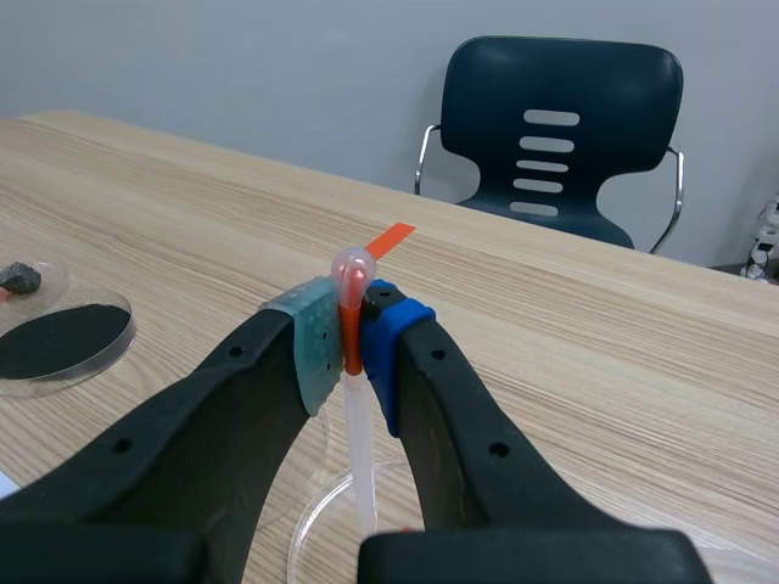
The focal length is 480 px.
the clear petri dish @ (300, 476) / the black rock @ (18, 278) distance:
26.1 centimeters.
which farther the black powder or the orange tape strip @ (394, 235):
The orange tape strip.
